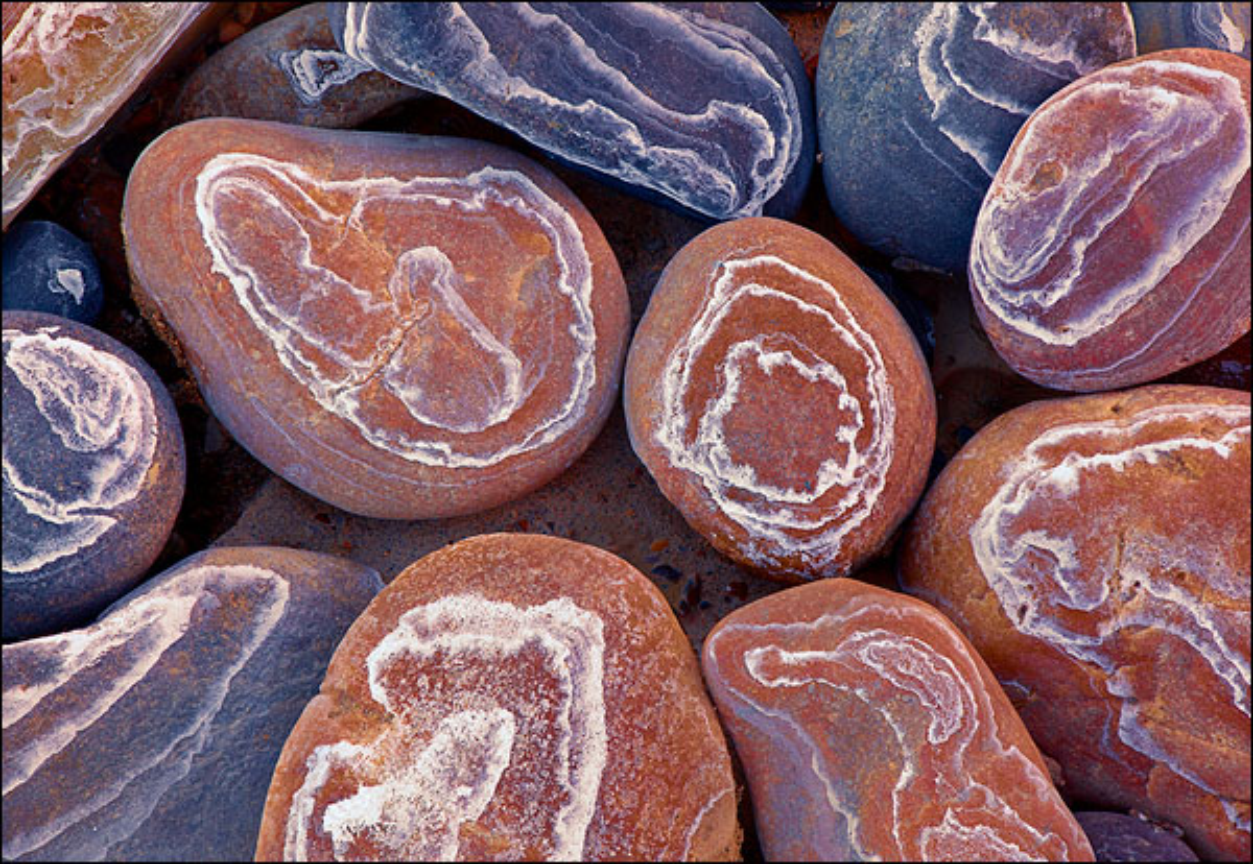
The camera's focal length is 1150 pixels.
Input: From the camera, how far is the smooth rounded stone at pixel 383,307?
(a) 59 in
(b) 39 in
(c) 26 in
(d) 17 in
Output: d
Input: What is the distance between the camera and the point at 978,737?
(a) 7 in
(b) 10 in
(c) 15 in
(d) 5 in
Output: c
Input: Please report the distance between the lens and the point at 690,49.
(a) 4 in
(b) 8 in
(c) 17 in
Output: c
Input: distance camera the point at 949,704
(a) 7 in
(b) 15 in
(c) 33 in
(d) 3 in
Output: b
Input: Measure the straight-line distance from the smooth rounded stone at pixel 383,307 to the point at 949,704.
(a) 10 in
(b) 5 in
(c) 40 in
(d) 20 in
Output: a
